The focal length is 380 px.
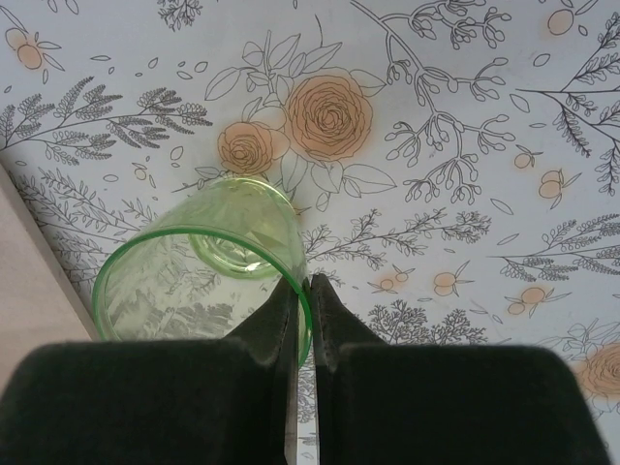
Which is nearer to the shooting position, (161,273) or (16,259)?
(161,273)

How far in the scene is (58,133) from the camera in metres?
0.184

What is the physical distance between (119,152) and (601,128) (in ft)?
0.722

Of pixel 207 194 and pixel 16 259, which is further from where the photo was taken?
pixel 16 259

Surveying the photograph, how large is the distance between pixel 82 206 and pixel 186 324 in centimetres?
9.4

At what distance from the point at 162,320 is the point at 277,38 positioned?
126mm

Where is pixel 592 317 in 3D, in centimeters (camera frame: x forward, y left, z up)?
(20.5, -15.2, -4.7)

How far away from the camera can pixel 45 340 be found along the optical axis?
24.5 cm

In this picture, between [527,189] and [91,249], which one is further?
[91,249]

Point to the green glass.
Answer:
[194,280]

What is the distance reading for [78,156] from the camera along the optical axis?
0.619 ft

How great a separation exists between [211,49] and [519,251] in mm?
174

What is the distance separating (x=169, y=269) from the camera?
0.169 m

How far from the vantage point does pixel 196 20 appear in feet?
0.515

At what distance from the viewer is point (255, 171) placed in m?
0.184

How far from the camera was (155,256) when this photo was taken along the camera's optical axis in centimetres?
16.2

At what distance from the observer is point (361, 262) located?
0.201m

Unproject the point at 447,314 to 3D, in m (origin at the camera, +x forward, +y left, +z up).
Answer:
(0.212, -0.075, -0.046)
